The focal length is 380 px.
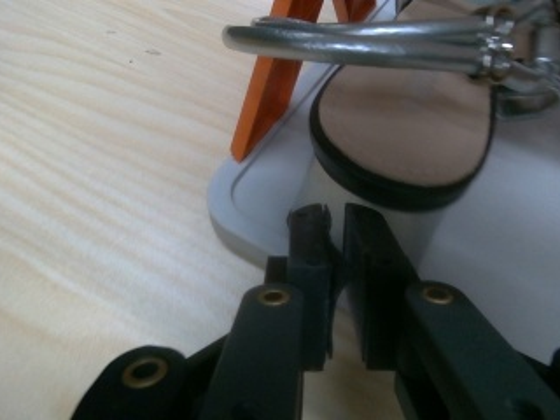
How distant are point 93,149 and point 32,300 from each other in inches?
2.75

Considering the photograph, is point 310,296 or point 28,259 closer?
point 310,296

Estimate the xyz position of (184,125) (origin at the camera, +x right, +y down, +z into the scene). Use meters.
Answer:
(-0.045, -0.040, 0.184)

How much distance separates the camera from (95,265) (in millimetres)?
144

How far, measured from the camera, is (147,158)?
172 mm

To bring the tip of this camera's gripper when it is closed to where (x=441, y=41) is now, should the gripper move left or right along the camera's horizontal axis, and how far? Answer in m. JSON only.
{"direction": "right", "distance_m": 0.021}

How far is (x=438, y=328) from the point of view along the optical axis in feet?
0.200

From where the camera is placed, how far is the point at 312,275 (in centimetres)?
7.6

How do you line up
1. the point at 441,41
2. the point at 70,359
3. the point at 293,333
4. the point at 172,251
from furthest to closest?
1. the point at 172,251
2. the point at 70,359
3. the point at 441,41
4. the point at 293,333

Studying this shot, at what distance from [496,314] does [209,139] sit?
13.7 cm

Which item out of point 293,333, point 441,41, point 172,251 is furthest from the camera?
point 172,251

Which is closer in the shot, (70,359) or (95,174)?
(70,359)

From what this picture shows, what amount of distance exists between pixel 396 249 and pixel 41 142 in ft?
0.555

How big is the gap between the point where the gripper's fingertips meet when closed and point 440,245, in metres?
0.054

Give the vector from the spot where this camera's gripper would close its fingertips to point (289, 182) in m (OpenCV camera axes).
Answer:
(-0.010, -0.017, 0.041)

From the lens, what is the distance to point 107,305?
0.136 metres

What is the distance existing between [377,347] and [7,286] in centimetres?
13.3

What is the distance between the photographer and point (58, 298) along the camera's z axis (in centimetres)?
13.7

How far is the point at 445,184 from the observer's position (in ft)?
0.270

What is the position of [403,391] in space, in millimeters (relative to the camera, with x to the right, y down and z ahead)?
(23, 34, 69)

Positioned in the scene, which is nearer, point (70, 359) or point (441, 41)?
point (441, 41)

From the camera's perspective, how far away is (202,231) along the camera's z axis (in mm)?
152

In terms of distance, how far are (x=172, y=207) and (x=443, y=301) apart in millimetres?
118

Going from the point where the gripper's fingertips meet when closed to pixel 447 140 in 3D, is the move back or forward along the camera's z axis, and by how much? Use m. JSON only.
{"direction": "back", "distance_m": 0.028}

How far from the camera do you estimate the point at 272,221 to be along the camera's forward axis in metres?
0.143

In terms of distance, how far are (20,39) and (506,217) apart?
0.264 meters

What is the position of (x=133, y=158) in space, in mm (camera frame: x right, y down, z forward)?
(-65, -23, 172)
